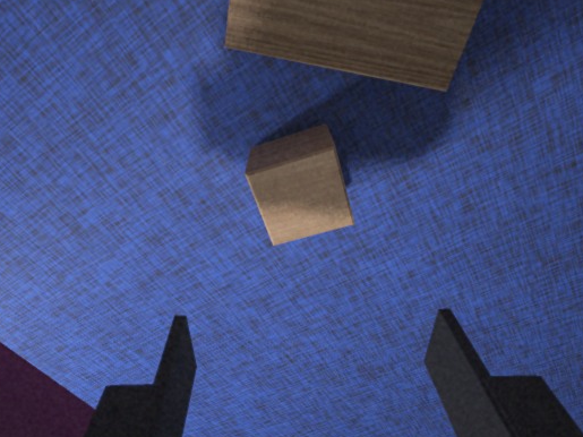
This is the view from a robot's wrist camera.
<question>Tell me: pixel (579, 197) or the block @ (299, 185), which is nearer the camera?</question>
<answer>block @ (299, 185)</answer>
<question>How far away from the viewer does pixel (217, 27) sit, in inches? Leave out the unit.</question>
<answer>7.3</answer>
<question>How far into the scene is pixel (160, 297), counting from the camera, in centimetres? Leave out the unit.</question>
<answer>27.5</answer>
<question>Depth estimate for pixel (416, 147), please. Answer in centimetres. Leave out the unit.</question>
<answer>22.1</answer>
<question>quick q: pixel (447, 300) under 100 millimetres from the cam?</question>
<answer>No</answer>
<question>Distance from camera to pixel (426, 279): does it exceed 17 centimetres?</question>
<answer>Yes</answer>
